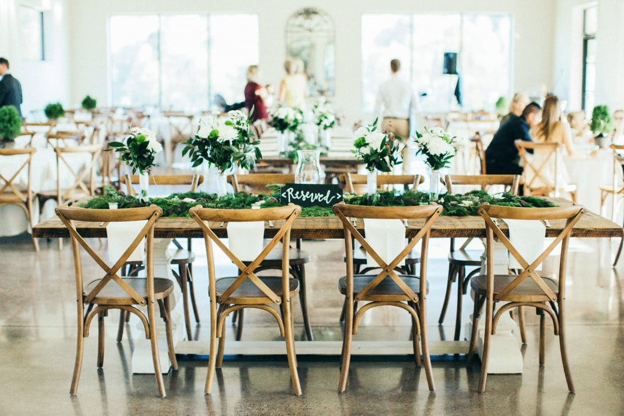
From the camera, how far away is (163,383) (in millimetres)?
3307

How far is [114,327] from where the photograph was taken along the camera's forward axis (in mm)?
4266

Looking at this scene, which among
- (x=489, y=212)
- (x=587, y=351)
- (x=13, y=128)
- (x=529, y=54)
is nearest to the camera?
(x=489, y=212)

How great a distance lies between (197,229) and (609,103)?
32.7 ft

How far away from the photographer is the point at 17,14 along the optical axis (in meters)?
12.9

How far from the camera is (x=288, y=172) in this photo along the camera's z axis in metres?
6.89

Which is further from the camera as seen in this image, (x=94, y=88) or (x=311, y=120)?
(x=94, y=88)

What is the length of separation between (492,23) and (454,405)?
13326mm

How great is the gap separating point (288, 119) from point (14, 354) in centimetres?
328

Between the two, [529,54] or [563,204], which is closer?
[563,204]

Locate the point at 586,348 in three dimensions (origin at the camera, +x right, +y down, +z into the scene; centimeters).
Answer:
(142, 73, 387)

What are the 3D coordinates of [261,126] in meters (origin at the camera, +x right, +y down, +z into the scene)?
(-0.60, -0.96, 8.77)

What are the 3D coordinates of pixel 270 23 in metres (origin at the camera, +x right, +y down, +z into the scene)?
(-0.85, -3.75, 15.16)

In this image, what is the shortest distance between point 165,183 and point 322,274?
4.85ft

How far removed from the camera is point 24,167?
6312mm

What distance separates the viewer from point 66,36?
15172 millimetres

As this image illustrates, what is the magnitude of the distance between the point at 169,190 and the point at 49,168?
8.40 feet

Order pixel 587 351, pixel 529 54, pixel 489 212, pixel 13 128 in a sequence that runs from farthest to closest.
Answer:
pixel 529 54 → pixel 13 128 → pixel 587 351 → pixel 489 212

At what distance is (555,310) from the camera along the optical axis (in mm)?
3324

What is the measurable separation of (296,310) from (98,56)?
12408 millimetres

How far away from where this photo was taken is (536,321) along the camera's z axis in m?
4.35

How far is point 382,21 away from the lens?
1533 cm
